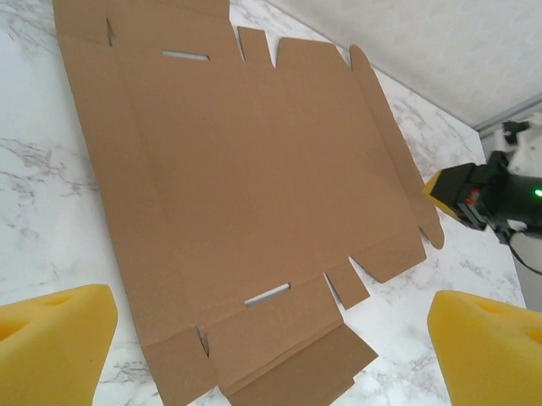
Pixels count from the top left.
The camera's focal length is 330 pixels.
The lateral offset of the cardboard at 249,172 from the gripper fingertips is 3 centimeters left.
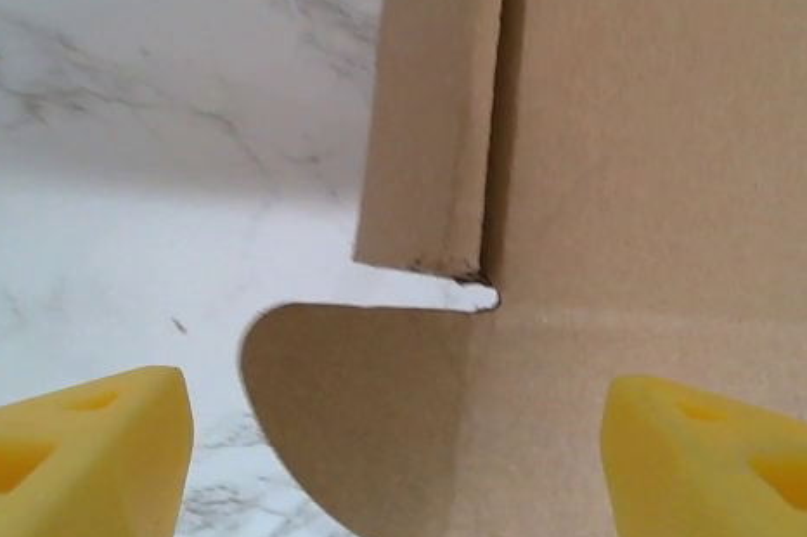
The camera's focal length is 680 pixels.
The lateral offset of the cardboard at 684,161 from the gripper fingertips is 6 centimeters right.
